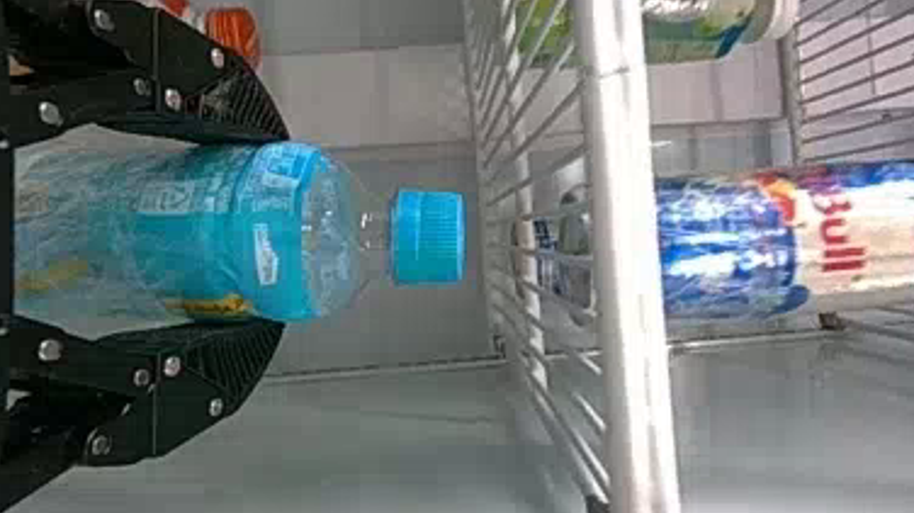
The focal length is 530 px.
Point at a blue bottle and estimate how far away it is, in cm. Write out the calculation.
Pixel: (219, 232)
Edges: (240, 147), (240, 317)
Apparent size = 317 − 147 = 170 px
Actual size ≈ 5.3 cm
Depth = focal length × actual size ÷ apparent size = 530 × 5.3 ÷ 170 = 16.5 cm
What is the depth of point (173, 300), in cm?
16.7
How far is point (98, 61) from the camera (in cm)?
11.7
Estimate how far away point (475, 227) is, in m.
0.47
